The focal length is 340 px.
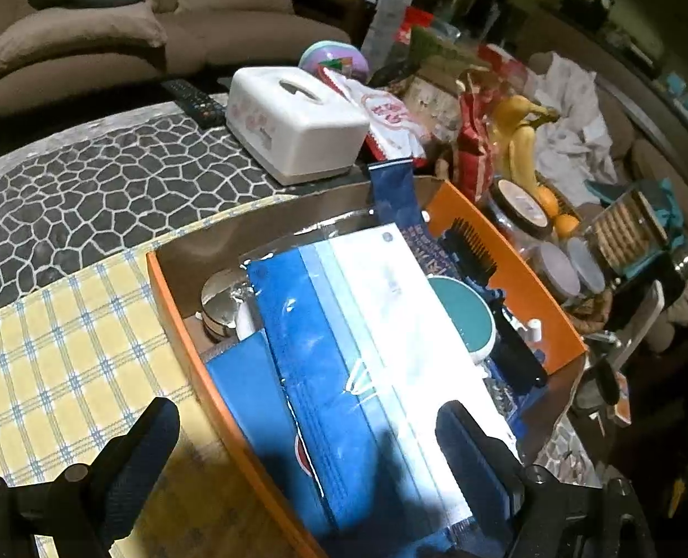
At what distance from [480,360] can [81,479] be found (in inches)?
9.20

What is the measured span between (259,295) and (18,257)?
27.2 centimetres

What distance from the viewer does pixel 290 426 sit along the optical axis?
16.0 centimetres

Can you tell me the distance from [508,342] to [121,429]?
306 millimetres

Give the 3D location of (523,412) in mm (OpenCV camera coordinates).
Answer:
(155, 108, 246)

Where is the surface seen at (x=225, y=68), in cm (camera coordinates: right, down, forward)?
(-33.9, -66.1, 86.6)

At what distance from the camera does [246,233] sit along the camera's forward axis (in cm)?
23.1

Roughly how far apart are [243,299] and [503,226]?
0.306 metres

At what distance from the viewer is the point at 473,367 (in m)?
0.173

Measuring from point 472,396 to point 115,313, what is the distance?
264mm

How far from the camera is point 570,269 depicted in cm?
37.9

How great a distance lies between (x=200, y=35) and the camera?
785mm

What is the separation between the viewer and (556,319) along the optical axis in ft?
0.957

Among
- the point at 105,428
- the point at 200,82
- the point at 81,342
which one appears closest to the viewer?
the point at 105,428

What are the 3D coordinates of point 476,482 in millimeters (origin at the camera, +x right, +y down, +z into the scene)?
(39, 55, 78)

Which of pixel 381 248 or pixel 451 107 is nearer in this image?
pixel 381 248

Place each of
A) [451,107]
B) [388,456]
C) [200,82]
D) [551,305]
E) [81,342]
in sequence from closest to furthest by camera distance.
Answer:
[388,456], [81,342], [551,305], [451,107], [200,82]

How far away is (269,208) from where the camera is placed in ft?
0.761

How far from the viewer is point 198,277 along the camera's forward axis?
0.735ft

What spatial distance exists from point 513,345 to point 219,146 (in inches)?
16.04

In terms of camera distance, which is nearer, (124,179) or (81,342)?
(81,342)

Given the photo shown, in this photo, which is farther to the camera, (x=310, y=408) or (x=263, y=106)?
(x=263, y=106)

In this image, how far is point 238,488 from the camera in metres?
0.192
